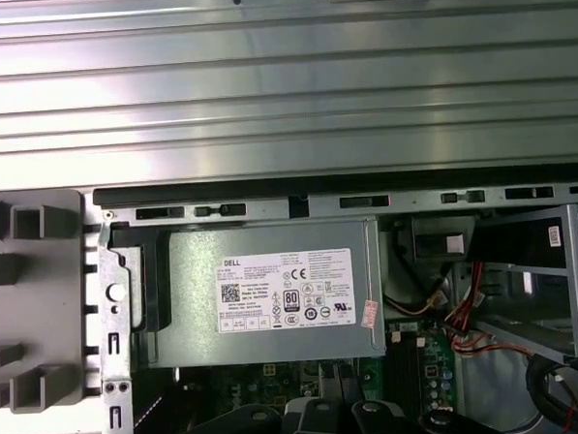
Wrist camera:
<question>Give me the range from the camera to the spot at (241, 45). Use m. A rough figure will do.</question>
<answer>0.39 meters</answer>
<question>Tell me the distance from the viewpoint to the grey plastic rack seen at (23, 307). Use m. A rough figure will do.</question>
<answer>0.37 meters</answer>
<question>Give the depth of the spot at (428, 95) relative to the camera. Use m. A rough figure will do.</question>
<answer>0.38 meters</answer>
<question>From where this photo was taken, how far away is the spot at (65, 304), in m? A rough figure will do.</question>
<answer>0.37 meters</answer>
